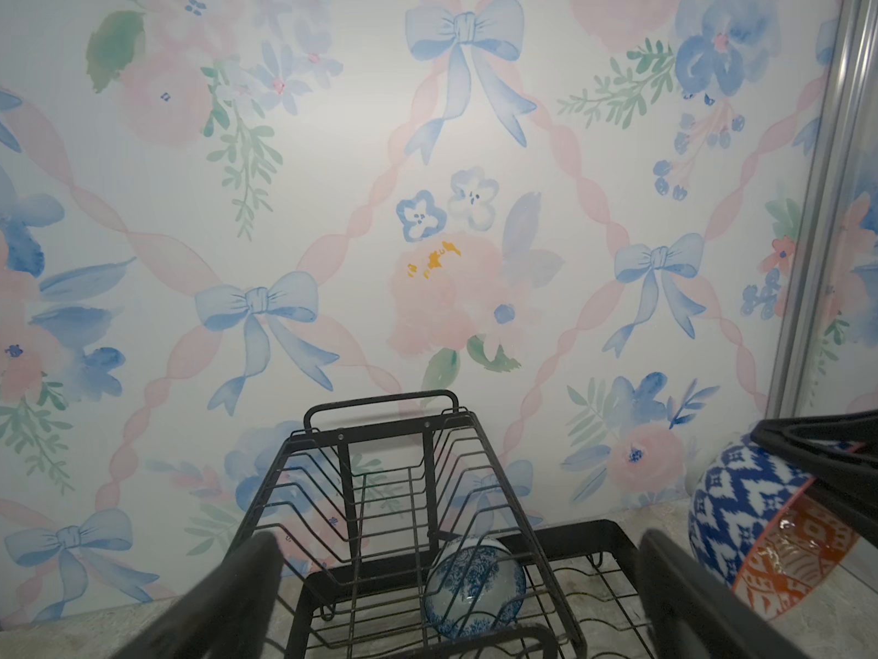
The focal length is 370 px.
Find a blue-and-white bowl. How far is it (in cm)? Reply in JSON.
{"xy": [476, 582], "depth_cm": 46.5}
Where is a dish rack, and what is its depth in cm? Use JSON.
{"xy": [322, 492], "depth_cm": 49.6}
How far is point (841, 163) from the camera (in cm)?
51.7
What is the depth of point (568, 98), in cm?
47.4
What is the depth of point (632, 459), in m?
0.622
